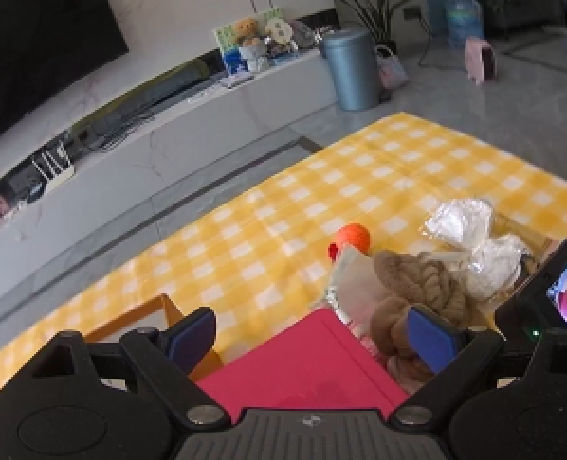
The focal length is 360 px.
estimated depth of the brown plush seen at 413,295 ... 260 millimeters
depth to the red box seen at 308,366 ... 203 millimeters
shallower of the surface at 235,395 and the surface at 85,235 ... The surface at 235,395
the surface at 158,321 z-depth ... 306 millimeters
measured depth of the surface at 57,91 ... 1294 millimeters
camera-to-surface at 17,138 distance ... 1366 millimeters
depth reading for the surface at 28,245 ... 1421 millimeters
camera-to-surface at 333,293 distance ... 301 millimeters
